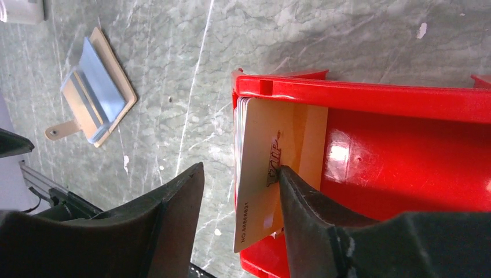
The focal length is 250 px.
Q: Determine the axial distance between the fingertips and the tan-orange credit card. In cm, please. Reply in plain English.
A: Around 0.9 centimetres forward.
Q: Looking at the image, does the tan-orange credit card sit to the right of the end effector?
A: yes
